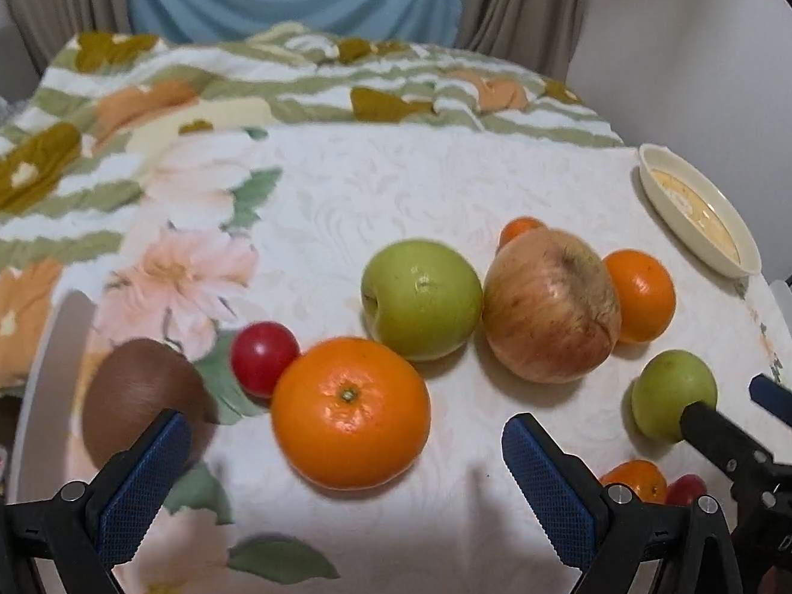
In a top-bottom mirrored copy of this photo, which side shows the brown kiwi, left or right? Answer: left
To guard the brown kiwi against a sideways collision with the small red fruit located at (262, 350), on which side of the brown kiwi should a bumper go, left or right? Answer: right
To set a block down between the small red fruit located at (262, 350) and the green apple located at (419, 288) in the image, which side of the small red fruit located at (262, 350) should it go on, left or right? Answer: right
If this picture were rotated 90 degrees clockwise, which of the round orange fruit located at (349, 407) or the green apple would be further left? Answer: the round orange fruit
